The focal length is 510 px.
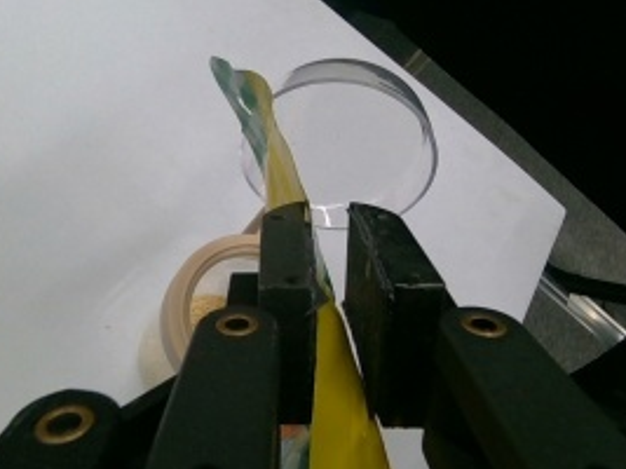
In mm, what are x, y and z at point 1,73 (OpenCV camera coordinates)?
(-204, -105, 318)

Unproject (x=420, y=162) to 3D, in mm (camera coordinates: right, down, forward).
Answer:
(43, -28, 206)

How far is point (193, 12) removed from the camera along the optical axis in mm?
409

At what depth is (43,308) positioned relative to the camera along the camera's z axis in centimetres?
27.1

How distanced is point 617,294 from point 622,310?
0.619 feet

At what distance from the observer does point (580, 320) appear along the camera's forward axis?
1449mm

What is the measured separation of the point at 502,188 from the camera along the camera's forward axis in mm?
469

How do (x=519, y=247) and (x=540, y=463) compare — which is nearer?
(x=540, y=463)

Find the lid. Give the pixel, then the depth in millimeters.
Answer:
[355,134], 206 millimeters

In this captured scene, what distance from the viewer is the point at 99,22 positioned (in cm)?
36.7

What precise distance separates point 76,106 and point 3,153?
0.058m

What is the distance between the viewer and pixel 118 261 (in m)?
0.300

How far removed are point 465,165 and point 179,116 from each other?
0.252 meters

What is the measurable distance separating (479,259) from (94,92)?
0.318m

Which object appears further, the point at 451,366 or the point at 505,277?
the point at 505,277

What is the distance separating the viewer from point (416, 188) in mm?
215

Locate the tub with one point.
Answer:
(193, 301)

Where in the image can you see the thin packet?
(277, 153)

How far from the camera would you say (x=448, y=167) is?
1.483 ft
